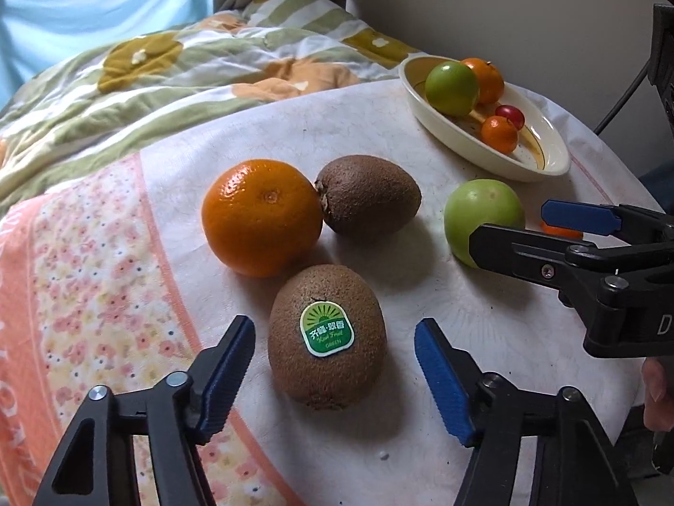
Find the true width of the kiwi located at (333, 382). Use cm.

5 cm.

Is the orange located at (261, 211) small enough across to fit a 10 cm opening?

Yes.

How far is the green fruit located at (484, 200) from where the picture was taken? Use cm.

14 cm.

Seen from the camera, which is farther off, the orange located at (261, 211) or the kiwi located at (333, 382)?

The orange.

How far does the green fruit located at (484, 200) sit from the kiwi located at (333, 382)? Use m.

0.12 m.

